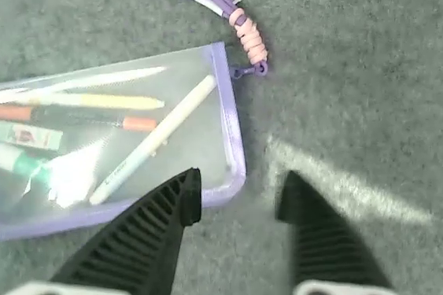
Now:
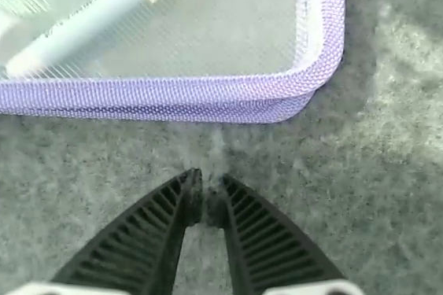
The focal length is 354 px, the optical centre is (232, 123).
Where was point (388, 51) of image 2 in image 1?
[273, 159]
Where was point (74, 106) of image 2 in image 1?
hidden
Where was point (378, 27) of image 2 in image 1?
[267, 147]
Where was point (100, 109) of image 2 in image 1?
hidden
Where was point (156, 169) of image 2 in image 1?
hidden
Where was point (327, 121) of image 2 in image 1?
[247, 199]
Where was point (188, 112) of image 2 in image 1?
hidden
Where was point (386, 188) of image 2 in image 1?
[278, 227]
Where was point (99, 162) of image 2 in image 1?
hidden
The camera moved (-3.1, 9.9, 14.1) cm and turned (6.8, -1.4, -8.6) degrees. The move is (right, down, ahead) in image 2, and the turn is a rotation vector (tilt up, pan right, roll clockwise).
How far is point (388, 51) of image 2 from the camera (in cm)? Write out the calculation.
In image 1: (273, 159)
Lens distortion: small
Without the rotation = (273, 159) rotated by (-6.8, 1.4, 8.6) degrees = (274, 209)
Parallax in y = 209 - 51 = 158 px
Pixels from centre = 209 - 123 = 86 px
Depth = (focal length * move down - pixels from centre * move ahead) / parallax = (354 * 9.9 - 86 * 14.1) / 158 = (3504.6 - 1212.6) / 158 = 2292 / 158 = 14.5 cm
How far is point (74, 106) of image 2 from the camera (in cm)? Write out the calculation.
In image 1: hidden, so can't triangulate
Depth: about 12.4 cm
